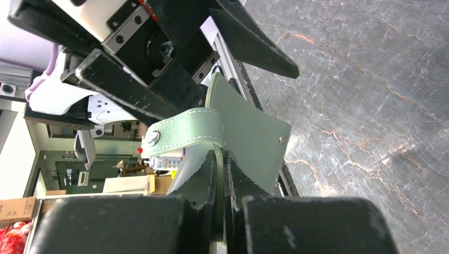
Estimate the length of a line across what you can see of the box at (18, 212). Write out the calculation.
Physical size ≈ 26.8 cm
Edges: (17, 199), (19, 220)
Size in pixels = √((19 − 17)² + (220 − 199)²) = 21 px
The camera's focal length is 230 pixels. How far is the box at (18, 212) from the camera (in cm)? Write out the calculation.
Distance = focal length × physical size / size in pixels = 230 × 26.8 / 21 = 293.5 cm
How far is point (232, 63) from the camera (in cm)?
61.9
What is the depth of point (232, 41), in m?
0.201
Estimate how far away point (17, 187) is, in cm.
393.7
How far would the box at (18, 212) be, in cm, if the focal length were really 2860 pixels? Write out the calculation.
Distance = focal length × physical size / size in pixels = 2860 × 26.8 / 21 = 3649.9 cm
